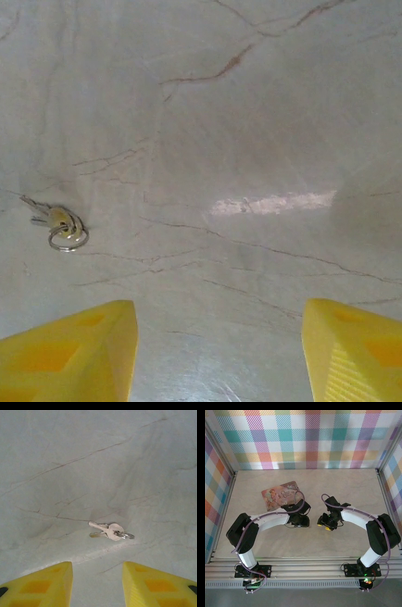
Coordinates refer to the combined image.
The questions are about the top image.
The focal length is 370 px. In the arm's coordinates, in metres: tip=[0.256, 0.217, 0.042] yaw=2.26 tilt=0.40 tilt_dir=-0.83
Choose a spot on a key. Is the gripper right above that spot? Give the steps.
Key: pixel (59, 223)
Spot straight below the gripper: (255, 246)
Gap right in the image ≈ -0.087 m
Gap up in the image ≈ -0.013 m (measured in the arm's xy plane; from this camera angle, the point appears above the landing spot)
Image right, in the arm's axes = (cos(yaw), sin(yaw)) = (cos(2.26), sin(2.26)) = (-0.636, 0.772)
Image up, in the arm's axes = (-sin(yaw), cos(yaw)) = (-0.772, -0.636)
Move = gap right × image right + gap up × image up = -0.087 × (-0.636, 0.772) + (-0.013) × (-0.772, -0.636) = (0.065, -0.059) m
Target = tip + move = (0.256, 0.217) + (0.065, -0.059) = (0.321, 0.158) m
Length of the move = √(0.065² + (-0.059)²) = 0.088 m
Lined up (within 0.02 m)? 0.088 ≥ 0.02, so no
